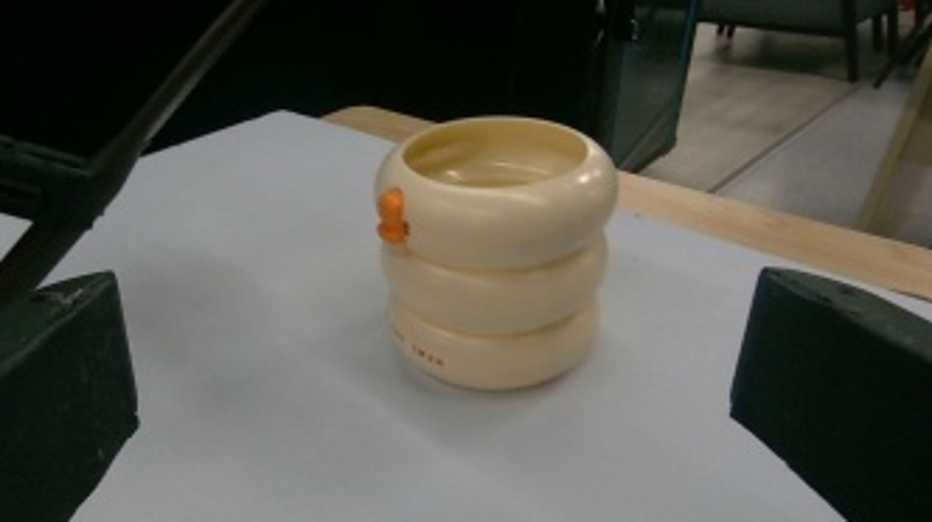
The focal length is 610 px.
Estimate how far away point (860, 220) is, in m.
1.35
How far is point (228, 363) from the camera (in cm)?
31.2
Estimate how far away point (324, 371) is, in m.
0.30
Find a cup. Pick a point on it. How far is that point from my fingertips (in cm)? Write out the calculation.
Where the fingertips would meet: pixel (437, 338), depth ~ 11.2 cm
Cup: pixel (498, 248), depth ~ 23.1 cm
Forward = object depth - fingertip depth = 23.1 - 11.2 = 11.9 cm
Right of the fingertips ~ 3.2 cm
Down from the fingertips ~ -2.7 cm
Distance = sqrt(forward**2 + right**2 + down**2) = sqrt(11.9**2 + 3.2**2 + (-2.7)**2) = 12.6 cm
